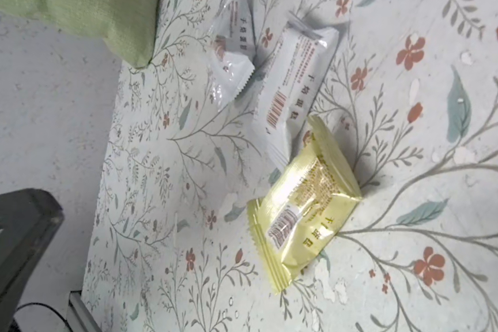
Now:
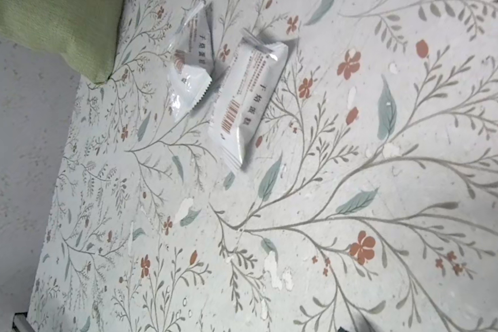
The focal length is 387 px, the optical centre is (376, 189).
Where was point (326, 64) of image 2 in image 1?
[383, 51]
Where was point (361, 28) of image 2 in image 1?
[425, 10]
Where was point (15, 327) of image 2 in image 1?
[71, 304]
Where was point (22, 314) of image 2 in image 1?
[77, 293]
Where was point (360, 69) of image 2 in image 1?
[424, 58]
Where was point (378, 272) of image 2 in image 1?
[449, 296]
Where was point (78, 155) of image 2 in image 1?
[122, 141]
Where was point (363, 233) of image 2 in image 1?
[430, 250]
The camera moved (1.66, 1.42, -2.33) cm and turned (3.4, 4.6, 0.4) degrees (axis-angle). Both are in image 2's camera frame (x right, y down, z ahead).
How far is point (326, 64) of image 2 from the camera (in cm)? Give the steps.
In image 1: (383, 51)
Lens distortion: small, but non-square pixels can throw off triangulation
Depth ≈ 23.1 cm
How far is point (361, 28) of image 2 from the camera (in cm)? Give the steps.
In image 1: (425, 10)
Lens distortion: small, but non-square pixels can throw off triangulation
Depth ≈ 21.7 cm
